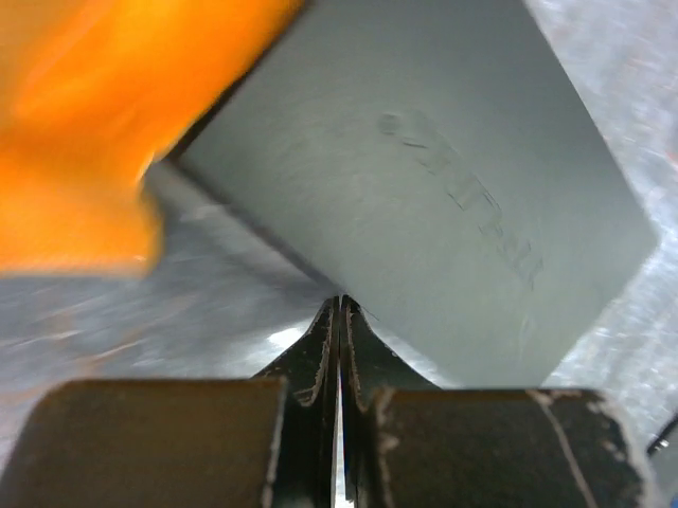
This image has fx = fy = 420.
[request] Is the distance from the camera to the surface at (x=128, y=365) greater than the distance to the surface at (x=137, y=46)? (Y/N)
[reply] Y.
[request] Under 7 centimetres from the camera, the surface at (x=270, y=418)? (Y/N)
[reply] Y.
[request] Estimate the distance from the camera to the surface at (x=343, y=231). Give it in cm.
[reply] 14.2 centimetres.
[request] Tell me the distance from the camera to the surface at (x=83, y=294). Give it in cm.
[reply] 12.5 centimetres.
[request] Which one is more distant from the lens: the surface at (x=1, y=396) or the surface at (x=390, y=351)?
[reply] The surface at (x=1, y=396).
